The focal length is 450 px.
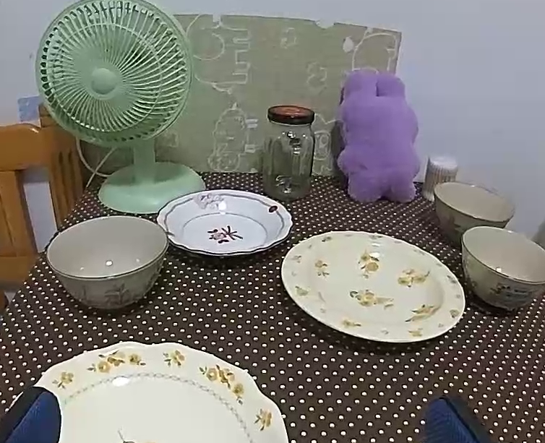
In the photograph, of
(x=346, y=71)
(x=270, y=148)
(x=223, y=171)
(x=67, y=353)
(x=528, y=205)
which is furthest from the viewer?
(x=528, y=205)

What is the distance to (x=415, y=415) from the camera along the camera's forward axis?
34.4 centimetres

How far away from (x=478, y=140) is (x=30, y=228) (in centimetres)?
91.0

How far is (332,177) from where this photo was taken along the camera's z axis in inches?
31.35

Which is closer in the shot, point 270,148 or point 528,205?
point 270,148

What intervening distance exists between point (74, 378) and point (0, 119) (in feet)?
1.990

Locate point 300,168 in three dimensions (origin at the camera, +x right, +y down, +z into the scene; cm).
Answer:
(4.2, -8.0, 66.9)

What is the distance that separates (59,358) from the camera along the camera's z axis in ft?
1.205

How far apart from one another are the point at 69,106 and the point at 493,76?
733mm

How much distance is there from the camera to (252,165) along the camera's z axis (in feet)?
2.632

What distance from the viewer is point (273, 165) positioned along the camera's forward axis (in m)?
0.676

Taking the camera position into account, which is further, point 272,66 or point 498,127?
point 498,127

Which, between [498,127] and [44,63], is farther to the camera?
[498,127]

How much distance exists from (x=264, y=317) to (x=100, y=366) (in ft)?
0.584

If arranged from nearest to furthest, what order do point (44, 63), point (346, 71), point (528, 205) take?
point (44, 63) < point (346, 71) < point (528, 205)

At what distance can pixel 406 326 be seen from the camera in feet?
1.324

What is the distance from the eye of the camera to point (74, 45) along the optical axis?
1.583 feet

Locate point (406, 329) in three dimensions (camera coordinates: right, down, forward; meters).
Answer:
(0.127, 0.099, 0.394)

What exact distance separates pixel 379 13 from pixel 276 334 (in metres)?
0.566

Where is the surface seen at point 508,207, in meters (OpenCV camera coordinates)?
(0.350, -0.027, 0.594)

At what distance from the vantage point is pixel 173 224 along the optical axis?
1.880 ft

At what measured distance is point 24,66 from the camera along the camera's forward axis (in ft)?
2.177

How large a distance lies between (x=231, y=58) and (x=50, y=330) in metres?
0.518
